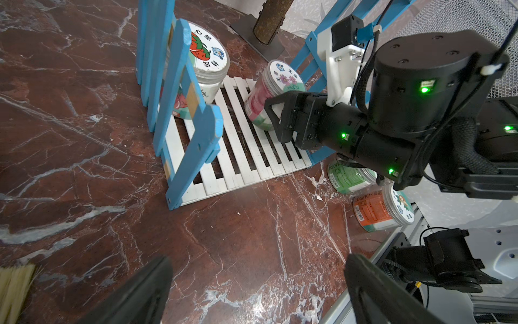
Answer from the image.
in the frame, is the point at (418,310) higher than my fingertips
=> No.
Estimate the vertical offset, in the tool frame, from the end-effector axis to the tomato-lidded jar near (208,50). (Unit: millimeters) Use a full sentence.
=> The up/down offset of the tomato-lidded jar near (208,50) from the tool axis, in the gripper frame, is 101 millimeters up.
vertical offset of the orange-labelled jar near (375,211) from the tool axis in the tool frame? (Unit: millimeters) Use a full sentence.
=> The TCP, moving up or down in the gripper's own frame to center on the orange-labelled jar near (375,211), needs to go 177 millimeters down.
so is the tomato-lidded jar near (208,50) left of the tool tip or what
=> Yes.
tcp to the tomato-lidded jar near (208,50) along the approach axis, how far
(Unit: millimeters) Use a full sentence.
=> The fingertips would draw level with the tomato-lidded jar near (208,50) after a forward move of 200 millimeters.
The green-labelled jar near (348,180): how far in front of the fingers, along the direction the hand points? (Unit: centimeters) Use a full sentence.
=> Ignoring sideways offset, the green-labelled jar near (348,180) is ahead of the fingertips along the approach axis by 27.5 centimeters.
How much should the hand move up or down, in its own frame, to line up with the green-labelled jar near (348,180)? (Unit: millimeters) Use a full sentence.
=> For the arm to point straight at the green-labelled jar near (348,180), its up/down shift in the gripper frame is 127 millimeters down.
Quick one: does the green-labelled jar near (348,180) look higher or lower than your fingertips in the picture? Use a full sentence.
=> The green-labelled jar near (348,180) is higher in the picture.
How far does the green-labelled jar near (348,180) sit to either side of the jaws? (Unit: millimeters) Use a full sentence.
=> The arm's lateral step to align the jaws with the green-labelled jar near (348,180) is 198 millimeters right.
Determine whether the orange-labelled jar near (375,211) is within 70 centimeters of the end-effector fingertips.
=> Yes.
